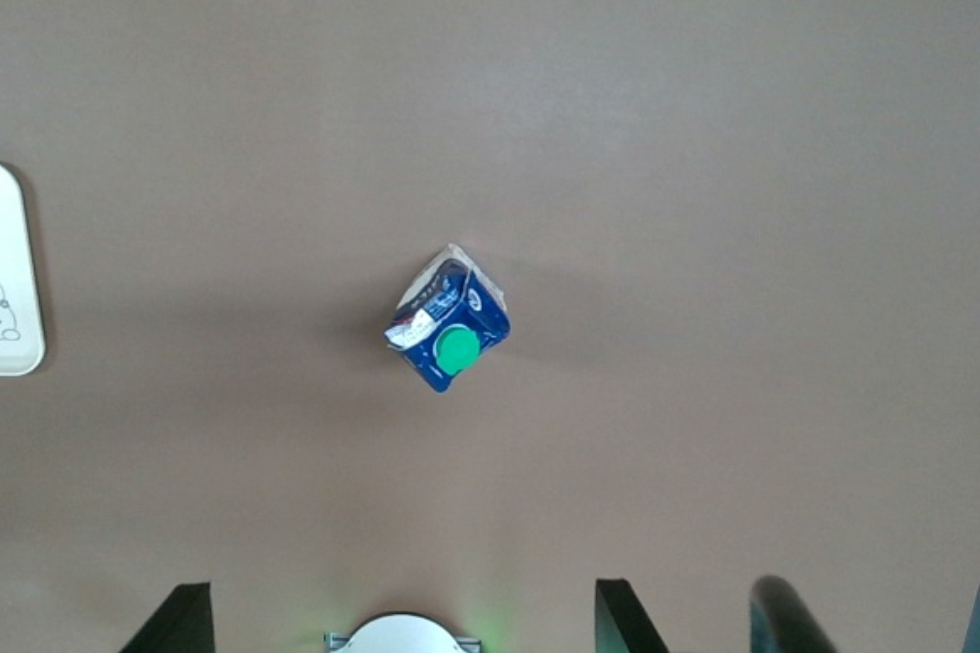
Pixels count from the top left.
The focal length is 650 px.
Is the green cap found on the right side of the jaws from the camera's view? Return a boolean. -> True
If the end effector travels 9 in straight along where it's pointed, does it stop short of the green cap? Return a boolean. -> True
How much do I need to move up or down, in my own frame, to center the gripper on the green cap? -> Move 1.2 in up.
